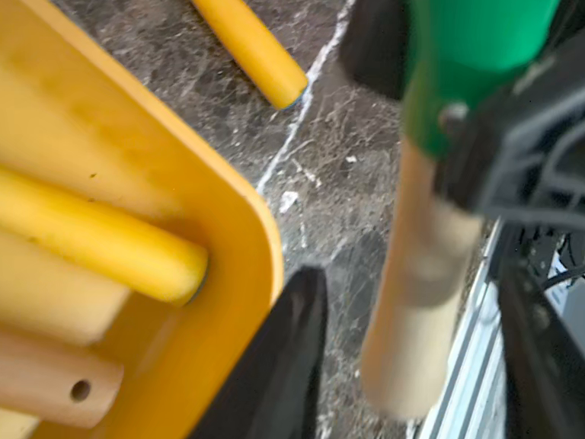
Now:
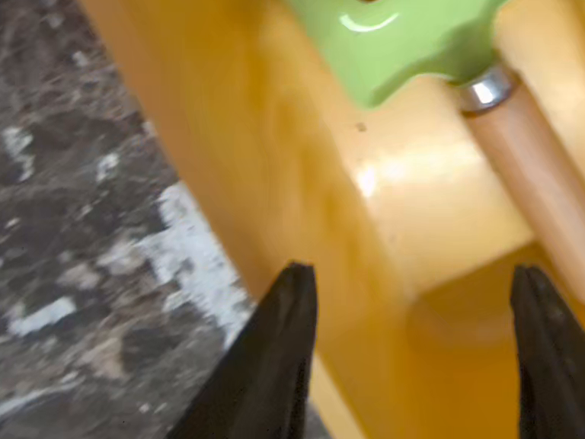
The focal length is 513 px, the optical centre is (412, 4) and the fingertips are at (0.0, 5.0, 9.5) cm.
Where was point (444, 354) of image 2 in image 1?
out of view
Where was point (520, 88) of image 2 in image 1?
out of view
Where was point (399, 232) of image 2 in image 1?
out of view
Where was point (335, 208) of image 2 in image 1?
out of view
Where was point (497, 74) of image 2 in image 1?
out of view
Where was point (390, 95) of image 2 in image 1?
out of view
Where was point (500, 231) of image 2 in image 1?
[0, 431]
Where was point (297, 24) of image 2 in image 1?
out of view
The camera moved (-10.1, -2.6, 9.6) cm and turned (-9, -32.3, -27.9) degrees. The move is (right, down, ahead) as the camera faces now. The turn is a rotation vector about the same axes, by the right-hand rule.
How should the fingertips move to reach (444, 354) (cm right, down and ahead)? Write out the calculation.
Match in image 1: out of view, so can't triangulate
Depth ≈ 17.2 cm
Right of the camera ≈ 1.1 cm
Down from the camera ≈ 11.0 cm
From the fingertips = (right, down, depth) - fingertips = (1.1, 11.0, 17.2) - (0.0, 5.0, 9.5) = (1.1, 6.0, 7.7) cm
Between the fingers? no
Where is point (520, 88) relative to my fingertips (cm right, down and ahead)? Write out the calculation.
Match in image 1: out of view, so can't triangulate
Depth ≈ 15.8 cm
Right of the camera ≈ 3.3 cm
Down from the camera ≈ 2.4 cm
From the fingertips = (right, down, depth) - fingertips = (3.3, 2.4, 15.8) - (0.0, 5.0, 9.5) = (3.3, -2.6, 6.3) cm
Between the fingers? no
